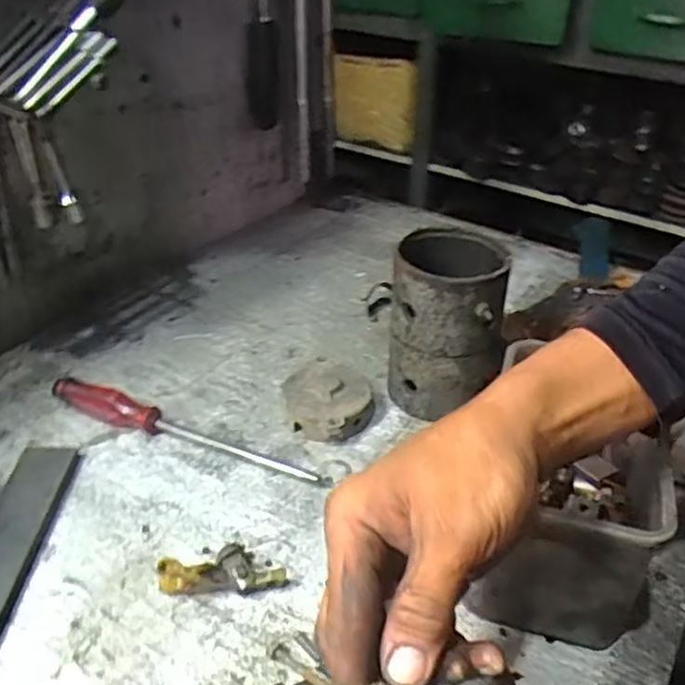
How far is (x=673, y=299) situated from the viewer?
0.33 m

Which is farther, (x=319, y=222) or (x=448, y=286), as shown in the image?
(x=319, y=222)

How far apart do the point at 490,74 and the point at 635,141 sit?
340 millimetres

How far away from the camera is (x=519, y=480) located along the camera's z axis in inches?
10.63

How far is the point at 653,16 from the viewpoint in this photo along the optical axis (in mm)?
1188

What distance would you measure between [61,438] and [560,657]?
39.3 cm

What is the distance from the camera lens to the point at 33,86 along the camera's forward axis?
1.647 feet

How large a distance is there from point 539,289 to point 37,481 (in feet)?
1.76

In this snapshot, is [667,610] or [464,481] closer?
[464,481]

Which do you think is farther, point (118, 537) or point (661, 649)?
point (118, 537)

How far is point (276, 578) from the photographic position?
0.42 metres

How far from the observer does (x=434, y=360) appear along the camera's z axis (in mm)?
523

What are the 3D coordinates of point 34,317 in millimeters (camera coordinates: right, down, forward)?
(-277, -22, 650)

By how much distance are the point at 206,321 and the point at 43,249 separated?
152mm

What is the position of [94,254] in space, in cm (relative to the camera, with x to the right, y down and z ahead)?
(-23.5, -8.3, 68.6)

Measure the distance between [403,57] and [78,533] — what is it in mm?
1456

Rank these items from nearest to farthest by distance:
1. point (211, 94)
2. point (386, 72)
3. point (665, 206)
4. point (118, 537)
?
point (118, 537) → point (211, 94) → point (665, 206) → point (386, 72)

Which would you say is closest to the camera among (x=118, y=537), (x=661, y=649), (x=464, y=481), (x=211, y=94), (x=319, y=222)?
(x=464, y=481)

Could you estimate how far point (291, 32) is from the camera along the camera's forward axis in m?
0.79

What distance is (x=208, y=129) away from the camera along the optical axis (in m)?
0.77

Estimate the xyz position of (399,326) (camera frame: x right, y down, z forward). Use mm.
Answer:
(45, -12, 530)

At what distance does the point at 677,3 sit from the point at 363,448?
1.09 meters

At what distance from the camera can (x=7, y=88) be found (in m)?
0.51
